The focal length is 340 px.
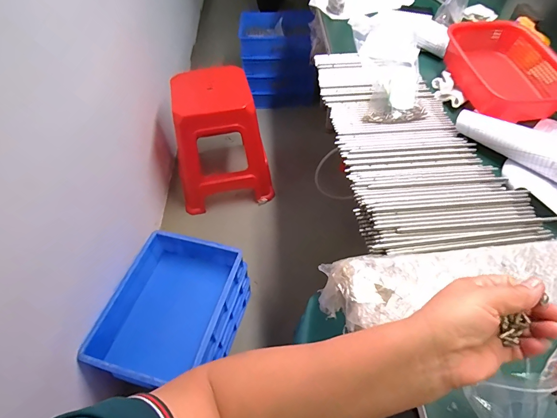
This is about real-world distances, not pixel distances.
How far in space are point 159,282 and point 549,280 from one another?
0.969m

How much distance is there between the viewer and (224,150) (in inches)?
68.69

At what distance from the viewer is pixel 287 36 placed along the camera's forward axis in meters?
1.750

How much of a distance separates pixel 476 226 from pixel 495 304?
290 millimetres

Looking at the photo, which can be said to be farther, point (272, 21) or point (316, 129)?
point (272, 21)

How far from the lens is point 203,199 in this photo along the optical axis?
1451 mm

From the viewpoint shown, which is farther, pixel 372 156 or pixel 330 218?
pixel 330 218

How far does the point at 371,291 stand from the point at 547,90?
64.2 cm

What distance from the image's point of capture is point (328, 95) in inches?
30.99

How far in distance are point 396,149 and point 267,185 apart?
0.881 m

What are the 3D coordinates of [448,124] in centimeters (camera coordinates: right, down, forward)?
(36.0, -17.9, 71.9)

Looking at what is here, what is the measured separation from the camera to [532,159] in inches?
23.57

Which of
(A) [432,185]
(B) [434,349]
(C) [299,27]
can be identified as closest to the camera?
(B) [434,349]

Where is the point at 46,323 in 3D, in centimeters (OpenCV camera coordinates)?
(-35.5, 17.4, 51.9)

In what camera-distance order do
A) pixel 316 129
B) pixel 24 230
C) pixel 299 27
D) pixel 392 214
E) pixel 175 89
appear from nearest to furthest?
pixel 24 230
pixel 392 214
pixel 175 89
pixel 316 129
pixel 299 27

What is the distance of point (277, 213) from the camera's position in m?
1.593

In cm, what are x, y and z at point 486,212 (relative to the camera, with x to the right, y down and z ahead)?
(33.1, 0.6, 53.9)

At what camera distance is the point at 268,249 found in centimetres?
163.6

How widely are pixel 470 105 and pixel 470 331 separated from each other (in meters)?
0.670

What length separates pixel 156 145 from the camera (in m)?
1.481

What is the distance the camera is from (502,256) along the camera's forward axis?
0.483 m

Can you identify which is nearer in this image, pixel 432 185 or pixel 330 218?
pixel 432 185
